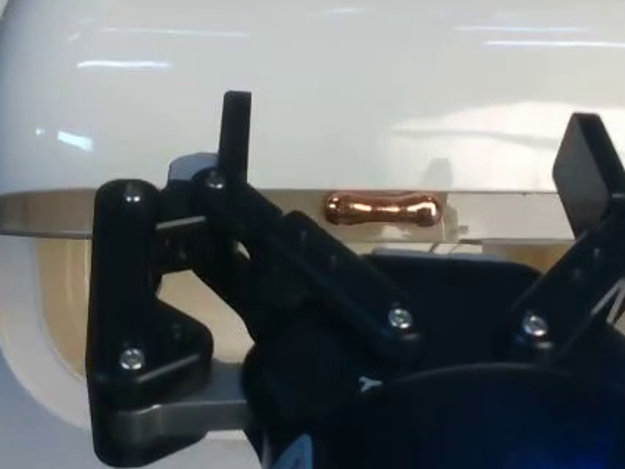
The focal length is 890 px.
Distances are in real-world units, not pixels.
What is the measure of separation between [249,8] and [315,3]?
0.026 meters

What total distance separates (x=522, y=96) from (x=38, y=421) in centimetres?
39.7

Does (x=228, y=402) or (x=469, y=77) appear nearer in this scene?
(x=228, y=402)

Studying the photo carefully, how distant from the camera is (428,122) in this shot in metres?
0.336

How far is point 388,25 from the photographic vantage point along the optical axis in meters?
0.348

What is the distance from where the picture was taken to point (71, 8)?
0.348m

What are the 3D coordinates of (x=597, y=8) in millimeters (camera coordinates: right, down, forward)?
(111, -88, 360)

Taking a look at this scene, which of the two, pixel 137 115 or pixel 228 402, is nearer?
pixel 228 402

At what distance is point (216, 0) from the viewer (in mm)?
349

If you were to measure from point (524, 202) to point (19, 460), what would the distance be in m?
0.401

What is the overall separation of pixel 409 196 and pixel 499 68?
0.204ft

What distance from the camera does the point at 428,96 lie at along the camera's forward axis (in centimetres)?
33.9

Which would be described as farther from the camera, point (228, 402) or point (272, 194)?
point (272, 194)

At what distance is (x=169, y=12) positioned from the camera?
1.136ft

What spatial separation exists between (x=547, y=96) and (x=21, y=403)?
40.5 cm

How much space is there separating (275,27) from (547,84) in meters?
0.105

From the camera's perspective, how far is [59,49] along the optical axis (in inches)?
13.44

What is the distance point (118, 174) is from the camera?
323mm

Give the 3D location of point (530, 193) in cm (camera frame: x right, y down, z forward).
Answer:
(8.1, -1.5, 33.8)

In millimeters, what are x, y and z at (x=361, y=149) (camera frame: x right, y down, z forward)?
(18, -31, 330)

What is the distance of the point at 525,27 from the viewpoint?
353 mm
